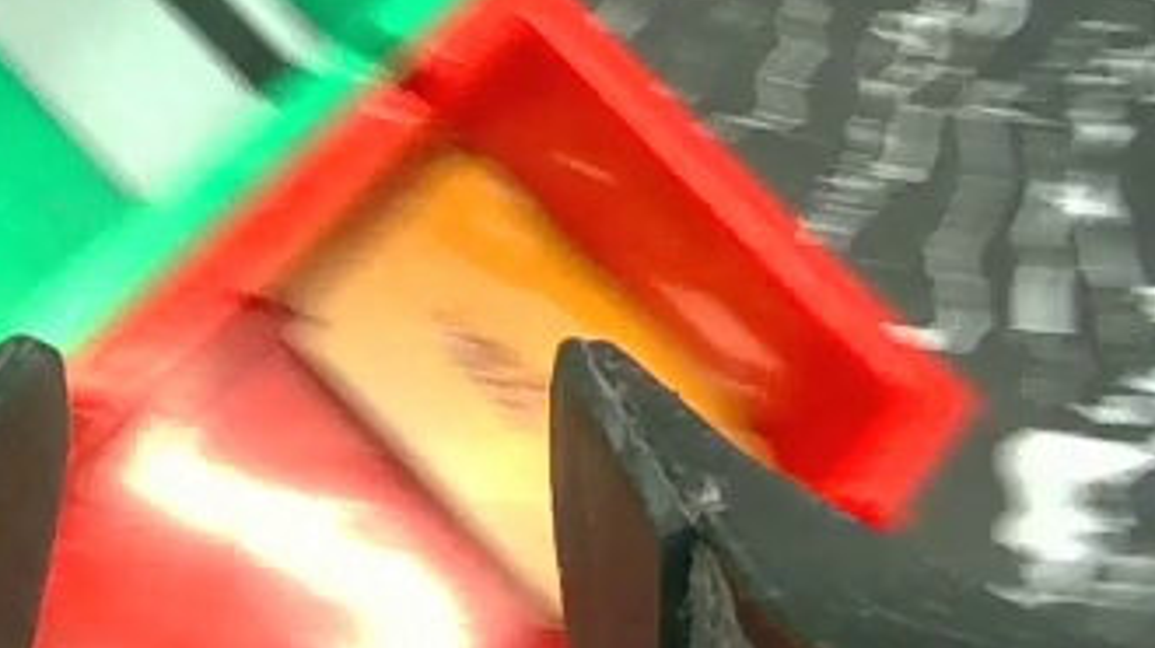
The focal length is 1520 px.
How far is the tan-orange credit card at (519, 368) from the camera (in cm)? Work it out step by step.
True span ≈ 6.0 cm
Edge pixels: (416, 472), (607, 282)
Span in pixels = √((607 - 416)² + (472 - 282)²) = 269 px
Depth = focal length × true span / span in pixels = 1520 × 6.0 / 269 = 33.9 cm
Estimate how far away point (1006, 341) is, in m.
0.366
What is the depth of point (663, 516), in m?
0.095
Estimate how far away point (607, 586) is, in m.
0.112
